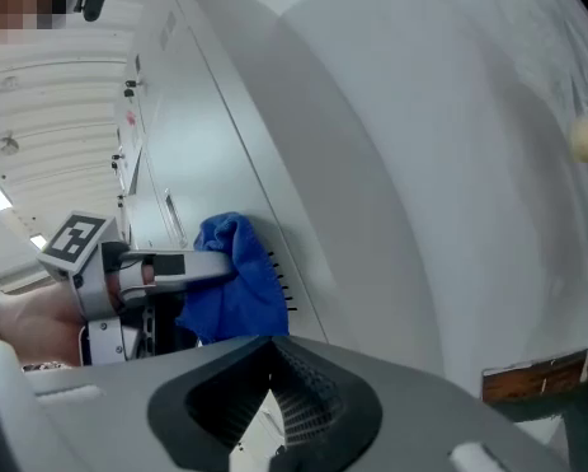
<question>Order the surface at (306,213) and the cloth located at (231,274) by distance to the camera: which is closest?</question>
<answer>surface at (306,213)</answer>
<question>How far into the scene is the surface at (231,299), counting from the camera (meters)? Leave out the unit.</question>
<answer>0.149</answer>
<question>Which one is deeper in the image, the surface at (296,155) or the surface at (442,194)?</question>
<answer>surface at (442,194)</answer>
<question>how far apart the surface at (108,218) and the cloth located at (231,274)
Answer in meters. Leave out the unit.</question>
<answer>0.125</answer>
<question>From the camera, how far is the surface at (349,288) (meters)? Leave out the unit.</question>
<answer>0.146</answer>
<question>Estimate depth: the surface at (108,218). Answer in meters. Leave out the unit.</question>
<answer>0.125</answer>
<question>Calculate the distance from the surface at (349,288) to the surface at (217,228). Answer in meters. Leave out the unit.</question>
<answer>0.122</answer>
